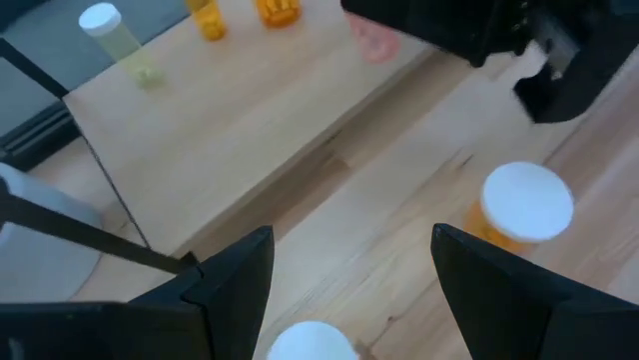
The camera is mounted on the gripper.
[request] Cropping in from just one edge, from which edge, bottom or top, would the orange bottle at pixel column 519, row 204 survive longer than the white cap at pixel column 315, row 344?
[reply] bottom
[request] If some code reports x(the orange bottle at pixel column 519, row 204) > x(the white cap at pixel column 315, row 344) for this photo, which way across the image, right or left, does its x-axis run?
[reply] right
